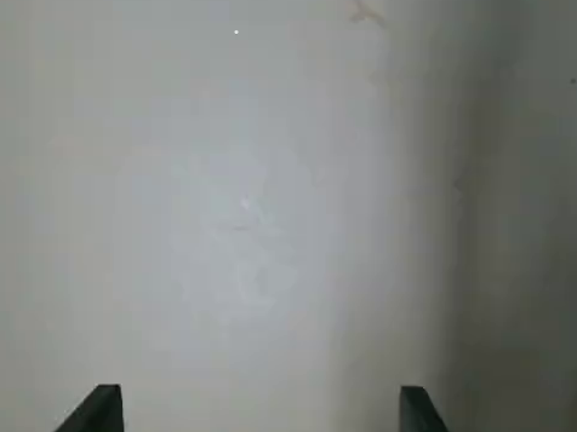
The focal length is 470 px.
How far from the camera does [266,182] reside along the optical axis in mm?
519

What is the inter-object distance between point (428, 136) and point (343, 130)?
8.7cm

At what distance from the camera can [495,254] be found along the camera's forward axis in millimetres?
507

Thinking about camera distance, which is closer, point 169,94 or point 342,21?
point 342,21

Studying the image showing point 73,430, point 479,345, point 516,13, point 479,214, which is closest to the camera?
point 73,430

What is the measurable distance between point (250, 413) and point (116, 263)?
25.5cm

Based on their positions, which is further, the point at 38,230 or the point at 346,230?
the point at 38,230

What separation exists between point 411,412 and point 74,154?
515 mm

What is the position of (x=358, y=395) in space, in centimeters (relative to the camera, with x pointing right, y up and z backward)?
(8.6, -22.2, -57.0)

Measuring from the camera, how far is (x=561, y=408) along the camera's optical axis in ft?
1.776

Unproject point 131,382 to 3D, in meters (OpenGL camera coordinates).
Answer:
(-0.206, -0.220, -0.607)

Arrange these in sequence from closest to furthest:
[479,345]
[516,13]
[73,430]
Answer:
[73,430]
[516,13]
[479,345]

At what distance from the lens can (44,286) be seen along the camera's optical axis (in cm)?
58.6

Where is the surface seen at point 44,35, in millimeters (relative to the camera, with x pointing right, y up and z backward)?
(-260, 192, -509)

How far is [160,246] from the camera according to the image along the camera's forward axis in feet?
1.814

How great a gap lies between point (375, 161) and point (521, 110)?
15.1 centimetres

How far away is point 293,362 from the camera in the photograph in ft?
1.868

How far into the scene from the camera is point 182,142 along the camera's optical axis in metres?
0.519

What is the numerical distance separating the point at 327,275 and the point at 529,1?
0.335 meters

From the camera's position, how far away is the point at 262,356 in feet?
1.878

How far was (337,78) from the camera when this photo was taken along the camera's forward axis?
1.585ft

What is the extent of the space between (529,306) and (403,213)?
17.8cm

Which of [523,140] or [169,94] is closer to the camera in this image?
[523,140]
